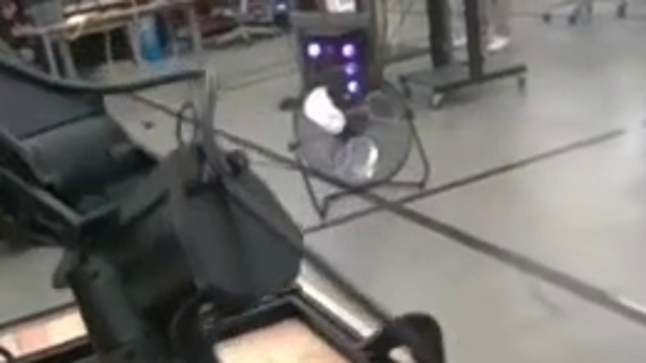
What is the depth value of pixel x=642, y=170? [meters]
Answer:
3.464
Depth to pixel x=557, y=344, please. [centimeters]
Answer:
229.1
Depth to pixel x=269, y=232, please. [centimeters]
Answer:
36.0
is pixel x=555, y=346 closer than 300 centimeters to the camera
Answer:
yep
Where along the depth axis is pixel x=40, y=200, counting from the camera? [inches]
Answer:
14.6
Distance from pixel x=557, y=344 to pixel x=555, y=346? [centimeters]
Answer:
1.6
